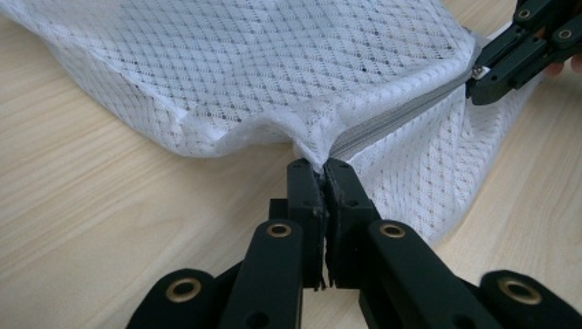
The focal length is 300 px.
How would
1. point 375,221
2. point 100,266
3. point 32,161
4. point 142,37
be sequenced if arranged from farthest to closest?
1. point 142,37
2. point 32,161
3. point 100,266
4. point 375,221

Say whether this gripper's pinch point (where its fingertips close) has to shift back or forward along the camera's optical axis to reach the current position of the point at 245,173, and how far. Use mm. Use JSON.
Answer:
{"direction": "forward", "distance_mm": 60}

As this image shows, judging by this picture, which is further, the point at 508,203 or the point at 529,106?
the point at 529,106

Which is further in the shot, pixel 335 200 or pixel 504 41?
pixel 504 41

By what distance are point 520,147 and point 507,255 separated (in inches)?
3.63

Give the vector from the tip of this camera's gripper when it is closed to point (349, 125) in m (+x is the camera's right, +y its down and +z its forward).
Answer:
(0.014, -0.022, 0.008)

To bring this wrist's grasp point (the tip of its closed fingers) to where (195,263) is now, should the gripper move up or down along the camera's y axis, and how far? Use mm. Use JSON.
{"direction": "down", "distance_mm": 41}

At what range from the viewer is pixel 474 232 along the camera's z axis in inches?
6.71

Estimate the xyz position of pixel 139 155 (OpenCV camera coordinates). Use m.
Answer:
(-0.086, -0.005, 0.170)

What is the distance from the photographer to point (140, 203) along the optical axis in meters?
0.155

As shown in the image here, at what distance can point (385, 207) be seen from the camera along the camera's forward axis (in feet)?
0.460

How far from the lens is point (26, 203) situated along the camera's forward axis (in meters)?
0.147

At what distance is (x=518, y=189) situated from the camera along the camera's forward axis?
19.2 centimetres

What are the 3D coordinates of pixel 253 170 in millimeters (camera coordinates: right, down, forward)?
(-21, 4, 174)

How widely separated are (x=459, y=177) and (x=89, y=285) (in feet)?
0.668

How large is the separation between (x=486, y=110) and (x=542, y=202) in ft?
0.225

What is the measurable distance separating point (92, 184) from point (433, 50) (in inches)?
7.74

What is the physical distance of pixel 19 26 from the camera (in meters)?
0.217

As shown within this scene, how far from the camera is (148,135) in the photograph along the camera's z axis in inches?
6.85

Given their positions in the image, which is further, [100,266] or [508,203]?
[508,203]

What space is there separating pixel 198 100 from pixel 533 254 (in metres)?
0.212

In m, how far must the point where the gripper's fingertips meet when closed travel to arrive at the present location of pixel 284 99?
0.067

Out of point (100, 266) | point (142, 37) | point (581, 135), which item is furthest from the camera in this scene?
point (581, 135)

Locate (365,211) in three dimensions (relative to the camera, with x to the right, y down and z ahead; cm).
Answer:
(2.0, 1.3, 7.8)

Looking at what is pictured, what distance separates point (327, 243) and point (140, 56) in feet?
0.545

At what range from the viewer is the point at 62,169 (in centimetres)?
16.0

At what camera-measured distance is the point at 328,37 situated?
6.56 inches
